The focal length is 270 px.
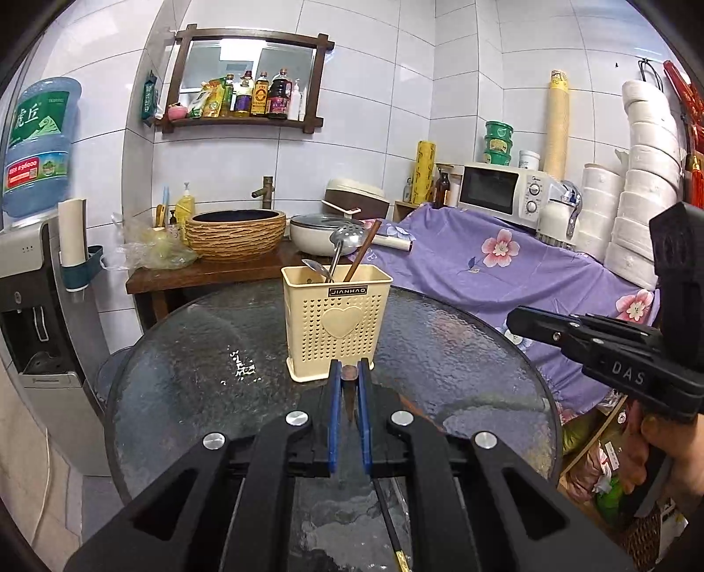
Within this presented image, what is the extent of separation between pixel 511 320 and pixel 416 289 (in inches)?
32.60

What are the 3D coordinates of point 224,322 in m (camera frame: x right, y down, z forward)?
(-0.262, 0.053, 0.513)

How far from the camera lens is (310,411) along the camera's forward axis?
9.0cm

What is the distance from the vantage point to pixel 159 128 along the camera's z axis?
0.787 m

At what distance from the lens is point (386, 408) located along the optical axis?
0.090 meters

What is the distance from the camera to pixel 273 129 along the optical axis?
1.049m

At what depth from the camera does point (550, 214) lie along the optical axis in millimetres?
734

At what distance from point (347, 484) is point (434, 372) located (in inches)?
10.14

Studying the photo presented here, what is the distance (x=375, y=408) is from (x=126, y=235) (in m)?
0.932

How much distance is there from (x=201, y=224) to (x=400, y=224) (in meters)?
0.930

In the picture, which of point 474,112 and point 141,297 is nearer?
point 141,297

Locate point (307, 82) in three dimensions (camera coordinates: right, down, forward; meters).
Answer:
(-0.214, -1.057, 1.002)

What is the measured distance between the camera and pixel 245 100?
33.51 inches

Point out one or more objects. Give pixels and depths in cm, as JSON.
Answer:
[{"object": "ladle", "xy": [348, 238], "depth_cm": 40.1}, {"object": "black chopstick", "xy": [390, 524], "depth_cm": 19.4}]

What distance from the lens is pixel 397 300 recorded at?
703 millimetres

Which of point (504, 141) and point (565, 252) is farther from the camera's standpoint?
point (504, 141)

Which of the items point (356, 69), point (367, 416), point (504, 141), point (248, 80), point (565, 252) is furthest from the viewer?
point (356, 69)

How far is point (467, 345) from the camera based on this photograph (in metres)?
0.525
